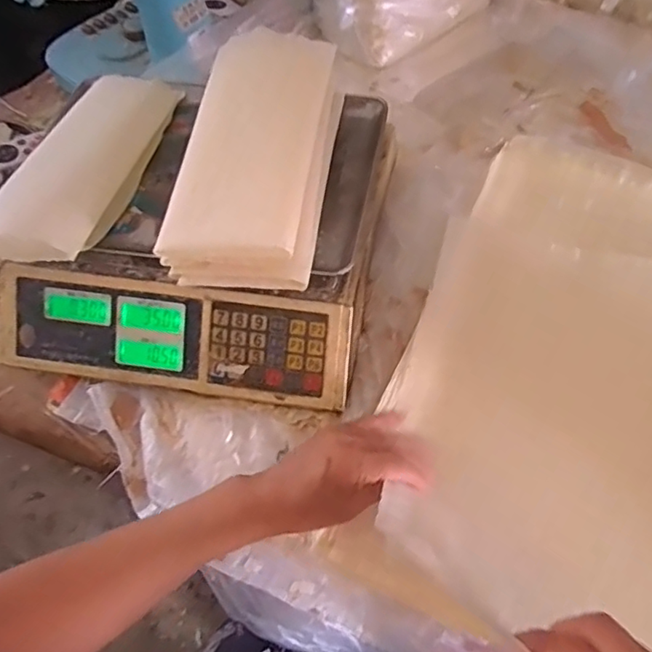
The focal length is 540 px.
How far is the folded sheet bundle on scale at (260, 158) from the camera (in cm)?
47.2
